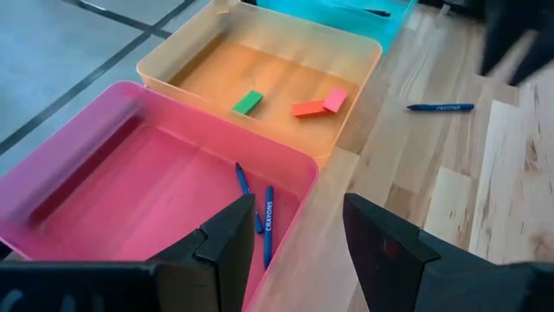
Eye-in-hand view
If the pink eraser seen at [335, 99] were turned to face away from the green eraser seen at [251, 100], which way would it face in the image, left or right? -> right
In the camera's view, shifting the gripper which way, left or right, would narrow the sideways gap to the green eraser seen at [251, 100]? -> left
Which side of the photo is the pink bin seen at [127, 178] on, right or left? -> left
